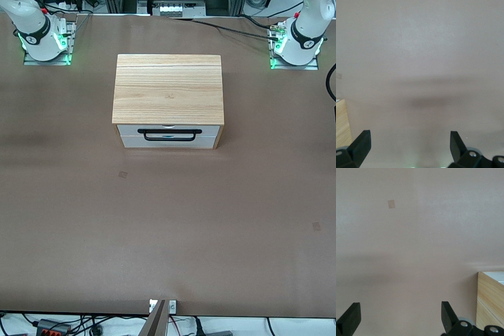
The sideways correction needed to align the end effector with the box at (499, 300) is 28.6cm to the right.
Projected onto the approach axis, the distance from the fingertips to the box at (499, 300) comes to 24.8cm.
